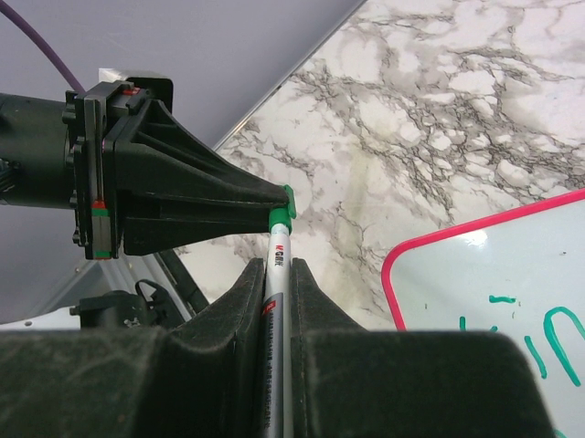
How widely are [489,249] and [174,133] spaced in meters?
0.20

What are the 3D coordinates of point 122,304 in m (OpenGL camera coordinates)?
(-0.185, -0.089, -0.381)

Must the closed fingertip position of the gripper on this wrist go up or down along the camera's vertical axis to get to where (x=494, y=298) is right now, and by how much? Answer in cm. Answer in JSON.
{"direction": "down", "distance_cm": 3.0}

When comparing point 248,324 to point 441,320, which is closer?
point 248,324

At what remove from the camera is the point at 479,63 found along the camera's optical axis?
18.58 inches

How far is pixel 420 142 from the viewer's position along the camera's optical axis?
457mm

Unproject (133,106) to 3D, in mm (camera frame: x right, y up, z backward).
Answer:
(-84, 60, -186)

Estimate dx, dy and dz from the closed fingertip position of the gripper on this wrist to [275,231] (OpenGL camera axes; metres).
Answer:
(-0.003, 0.015, -0.015)

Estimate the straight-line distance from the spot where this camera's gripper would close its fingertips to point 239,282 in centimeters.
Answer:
3.5

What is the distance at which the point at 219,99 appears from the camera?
62.0cm

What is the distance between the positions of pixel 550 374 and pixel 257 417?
0.738 ft

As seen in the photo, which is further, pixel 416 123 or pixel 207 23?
pixel 207 23

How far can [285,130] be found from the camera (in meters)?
0.56

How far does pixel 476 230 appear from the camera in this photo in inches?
8.91

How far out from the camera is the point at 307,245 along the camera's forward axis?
462 mm

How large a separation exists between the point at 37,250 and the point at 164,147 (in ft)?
1.82

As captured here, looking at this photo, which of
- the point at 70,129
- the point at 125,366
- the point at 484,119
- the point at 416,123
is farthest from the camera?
the point at 416,123

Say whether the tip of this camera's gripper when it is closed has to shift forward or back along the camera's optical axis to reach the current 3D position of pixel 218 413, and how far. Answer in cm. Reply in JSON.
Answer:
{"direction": "back", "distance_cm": 9.1}

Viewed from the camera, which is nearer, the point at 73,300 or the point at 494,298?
the point at 494,298

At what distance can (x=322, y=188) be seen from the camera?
0.49m

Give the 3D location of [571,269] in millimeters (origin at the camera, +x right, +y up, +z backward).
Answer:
(166, -29, -213)

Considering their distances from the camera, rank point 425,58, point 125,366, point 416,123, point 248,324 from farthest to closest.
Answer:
point 425,58 > point 416,123 > point 248,324 > point 125,366

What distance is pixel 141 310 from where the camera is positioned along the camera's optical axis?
0.39 m

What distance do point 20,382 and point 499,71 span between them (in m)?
0.55

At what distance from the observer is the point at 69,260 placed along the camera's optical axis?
63.2 cm

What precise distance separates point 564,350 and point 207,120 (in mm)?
580

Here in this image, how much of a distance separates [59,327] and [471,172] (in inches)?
18.39
